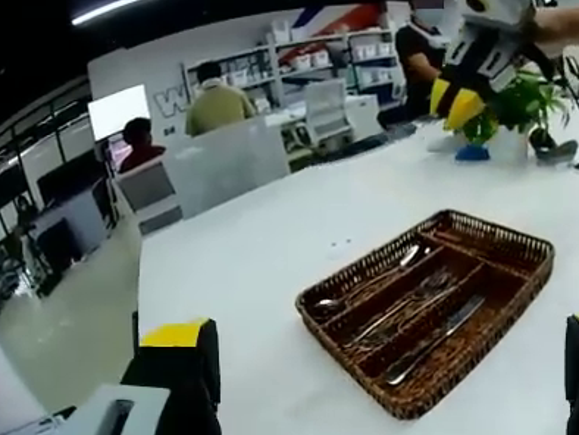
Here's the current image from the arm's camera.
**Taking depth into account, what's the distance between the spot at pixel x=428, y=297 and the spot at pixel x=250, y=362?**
Roughly 12 inches.

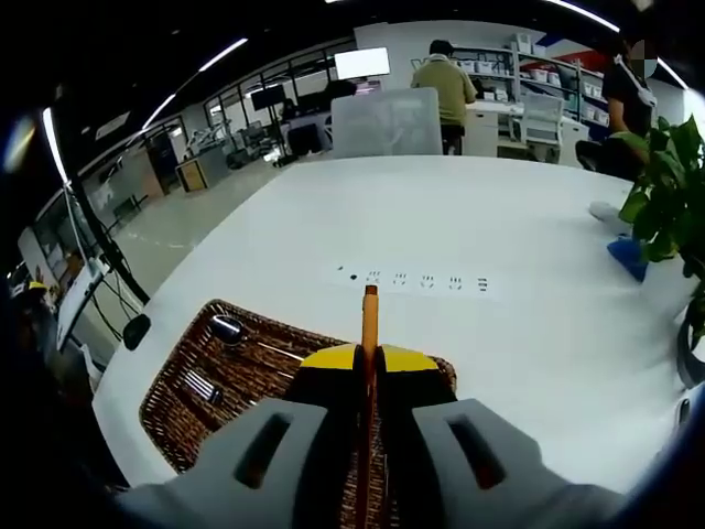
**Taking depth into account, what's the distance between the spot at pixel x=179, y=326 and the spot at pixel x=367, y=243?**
Roughly 16 inches.

